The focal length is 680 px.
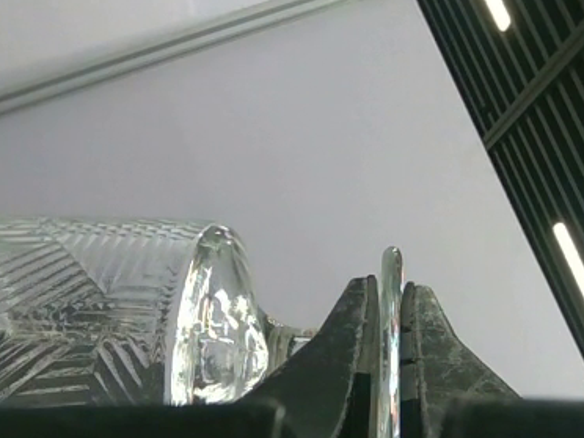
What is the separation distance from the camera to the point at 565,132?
2857mm

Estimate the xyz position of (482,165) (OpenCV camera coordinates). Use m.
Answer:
(0.300, -0.084, 1.036)

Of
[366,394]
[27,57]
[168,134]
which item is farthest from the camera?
[168,134]

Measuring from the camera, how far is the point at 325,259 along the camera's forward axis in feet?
3.316

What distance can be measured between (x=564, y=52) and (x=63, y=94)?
2151mm

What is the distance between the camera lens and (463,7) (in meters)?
3.378

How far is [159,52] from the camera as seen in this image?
41.42 inches

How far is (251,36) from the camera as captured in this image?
3.518 feet

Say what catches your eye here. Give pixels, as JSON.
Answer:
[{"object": "bowl", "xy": [30, 314]}]

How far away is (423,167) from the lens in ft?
3.396

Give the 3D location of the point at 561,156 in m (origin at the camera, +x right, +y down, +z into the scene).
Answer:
(1.235, -0.288, 2.968)

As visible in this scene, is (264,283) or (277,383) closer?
(277,383)

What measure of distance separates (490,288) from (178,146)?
514mm

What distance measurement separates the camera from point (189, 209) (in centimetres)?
102.8

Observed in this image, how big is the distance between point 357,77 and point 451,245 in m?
0.302

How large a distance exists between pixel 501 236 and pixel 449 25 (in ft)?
9.410

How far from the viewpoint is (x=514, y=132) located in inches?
130.89

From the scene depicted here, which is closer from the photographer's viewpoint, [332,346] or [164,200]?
[332,346]
